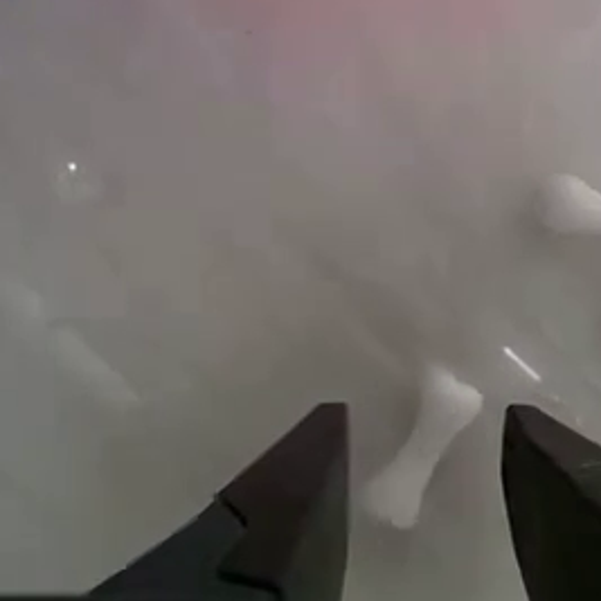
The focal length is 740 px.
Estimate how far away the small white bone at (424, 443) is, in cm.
11.8
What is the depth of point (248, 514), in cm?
7.2
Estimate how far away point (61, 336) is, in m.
0.12
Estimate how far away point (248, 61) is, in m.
0.12
